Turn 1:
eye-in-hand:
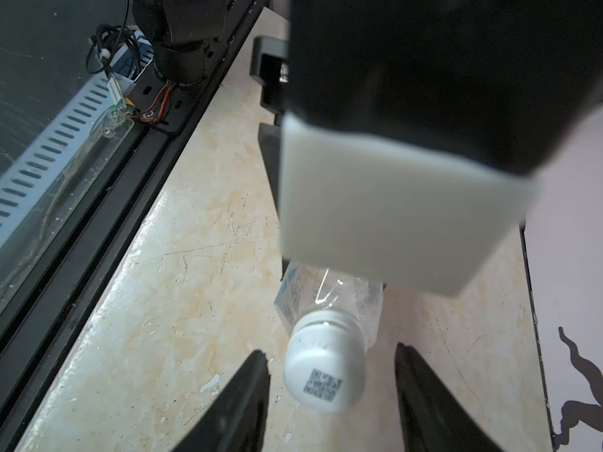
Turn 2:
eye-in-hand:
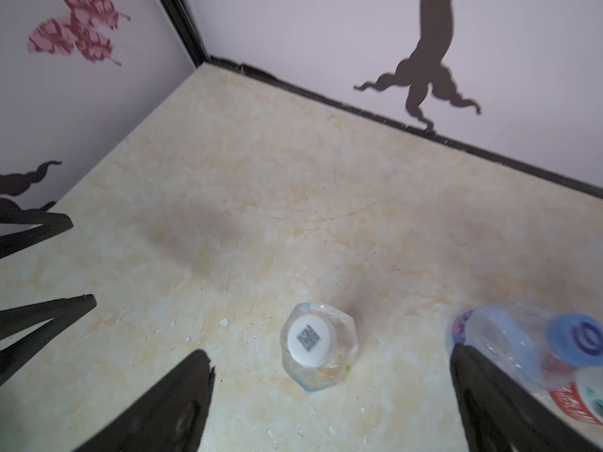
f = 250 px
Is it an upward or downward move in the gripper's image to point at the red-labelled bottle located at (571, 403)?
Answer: Down from the camera's view.
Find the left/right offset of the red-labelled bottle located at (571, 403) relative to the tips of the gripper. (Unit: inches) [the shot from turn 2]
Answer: It's 9.5 inches right.
